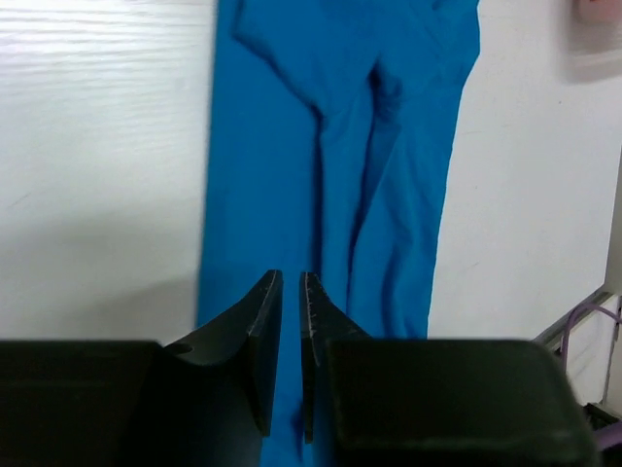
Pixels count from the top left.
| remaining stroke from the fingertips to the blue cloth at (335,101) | 14.2 cm |
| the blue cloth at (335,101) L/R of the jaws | Right |
